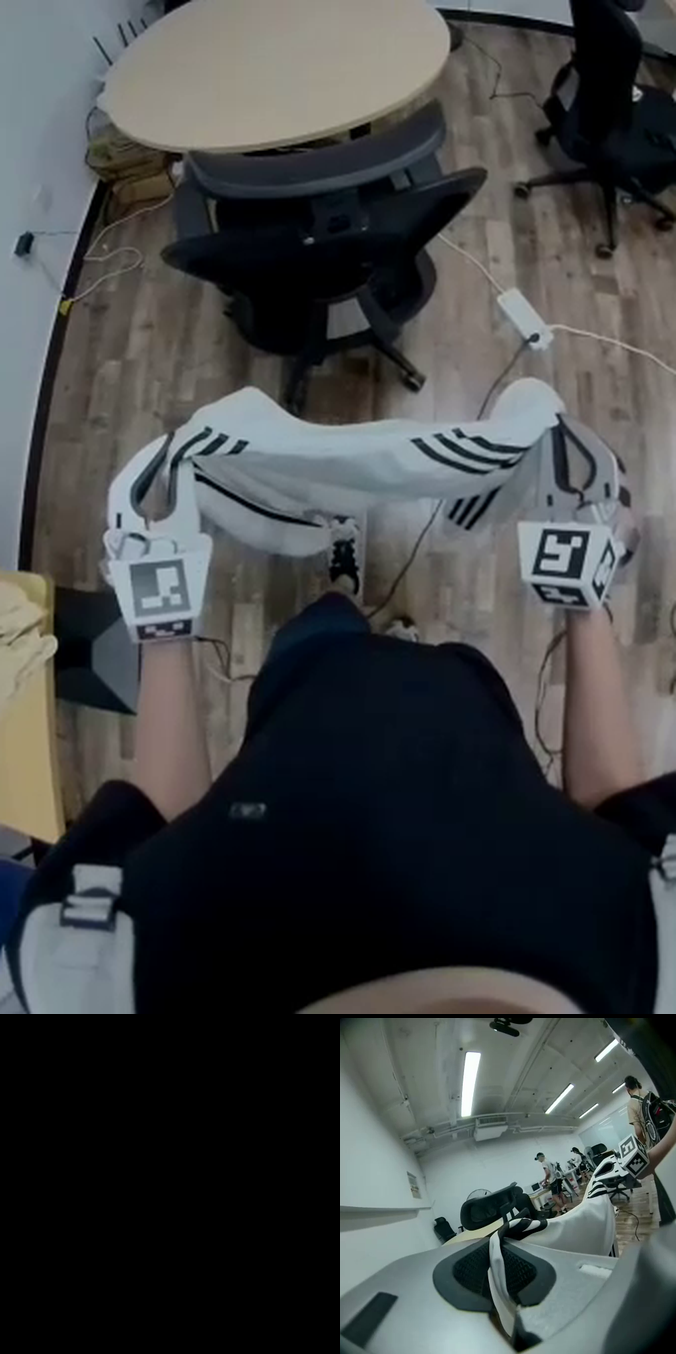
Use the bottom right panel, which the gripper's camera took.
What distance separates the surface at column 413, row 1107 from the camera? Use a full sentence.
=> From the lens, the surface at column 413, row 1107 is about 1.12 meters away.
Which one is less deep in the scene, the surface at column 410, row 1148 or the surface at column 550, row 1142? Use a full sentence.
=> Comparing the surface at column 410, row 1148 with the surface at column 550, row 1142, the nearer to the camera is the surface at column 410, row 1148.
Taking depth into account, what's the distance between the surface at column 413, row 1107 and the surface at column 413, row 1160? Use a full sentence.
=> A string stretched from the surface at column 413, row 1107 to the surface at column 413, row 1160 would measure 1.32 meters.
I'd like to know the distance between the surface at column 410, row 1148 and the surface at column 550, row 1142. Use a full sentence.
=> The segment joining the surface at column 410, row 1148 and the surface at column 550, row 1142 has a length of 5.59 meters.
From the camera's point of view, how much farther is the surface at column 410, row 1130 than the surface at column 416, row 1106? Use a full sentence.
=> The difference in camera distance, the surface at column 410, row 1130 minus the surface at column 416, row 1106, is 0.22 meters.
